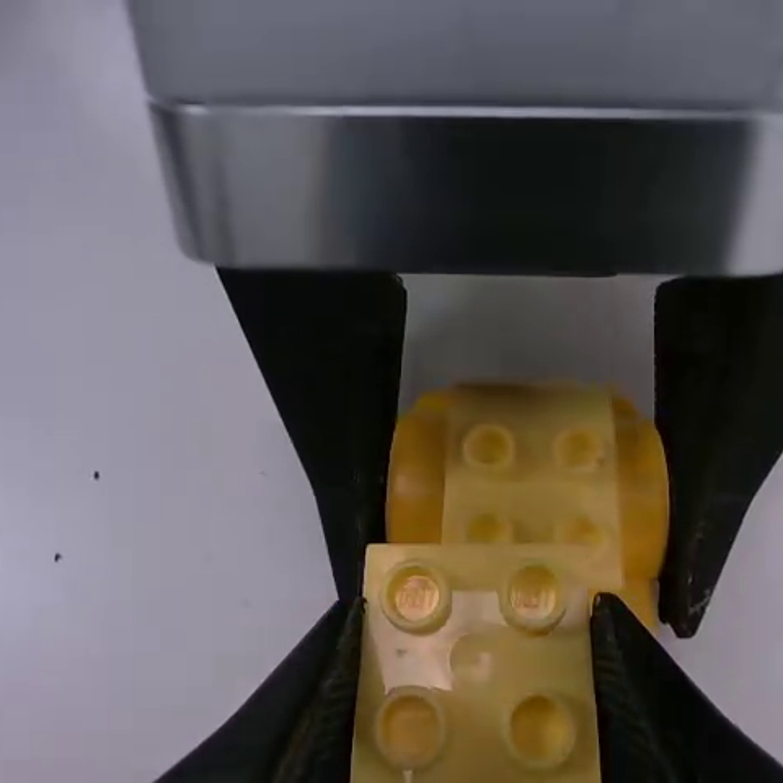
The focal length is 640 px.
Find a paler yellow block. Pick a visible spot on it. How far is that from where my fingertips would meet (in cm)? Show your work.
Where the fingertips would meet: pixel (479, 633), depth ≈ 9.5 cm
Paler yellow block: pixel (475, 692), depth ≈ 8.5 cm
Forward = object depth - fingertip depth = 8.5 - 9.5 = -1.0 cm
Right of the fingertips ≈ -0.1 cm
Down from the fingertips ≈ 0.4 cm
Straight-line distance = √(forward² + right² + down²) = √((-1.0)² + (-0.1)² + 0.4²) = 1.1 cm
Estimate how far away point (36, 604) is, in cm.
14.4
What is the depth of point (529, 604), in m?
0.09
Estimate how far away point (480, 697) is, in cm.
8.4
